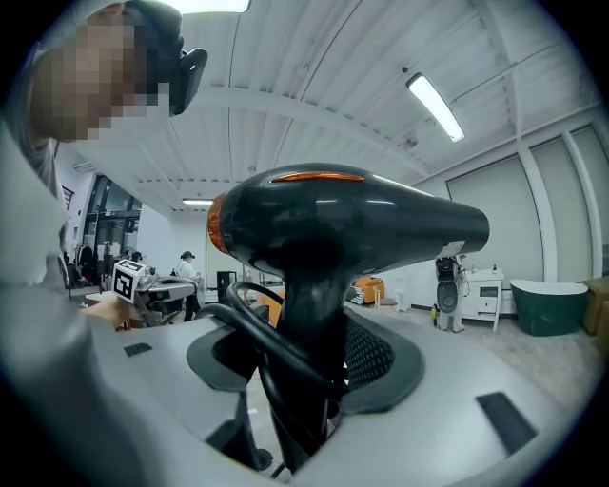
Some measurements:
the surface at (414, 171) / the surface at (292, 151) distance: 2.54 m.
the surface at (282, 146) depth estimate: 1.85 m.
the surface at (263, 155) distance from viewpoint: 2.00 m.
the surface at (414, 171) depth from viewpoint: 2.44 m.
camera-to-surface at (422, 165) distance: 2.08 m.
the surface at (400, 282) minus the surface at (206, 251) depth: -1.38 m.
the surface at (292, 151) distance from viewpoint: 1.97 m.
